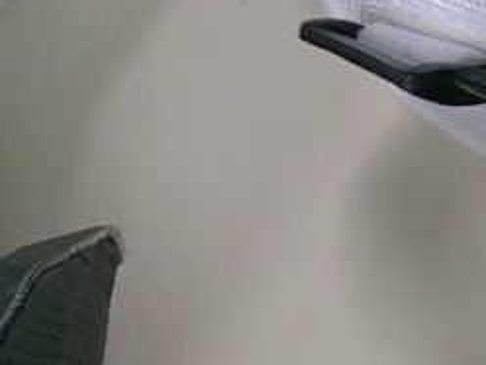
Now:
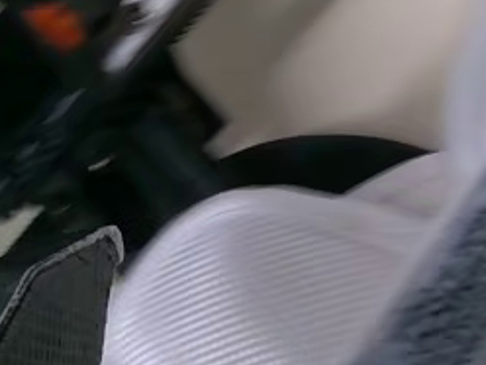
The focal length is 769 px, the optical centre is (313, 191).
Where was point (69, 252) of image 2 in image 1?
on the gripper
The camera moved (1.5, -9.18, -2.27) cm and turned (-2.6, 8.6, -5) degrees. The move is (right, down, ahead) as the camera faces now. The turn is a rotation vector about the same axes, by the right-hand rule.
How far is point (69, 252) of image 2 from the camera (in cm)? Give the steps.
Same point in image 1: it moves with the camera, so can't triangulate
Depth by eye ≈ 8.8 cm
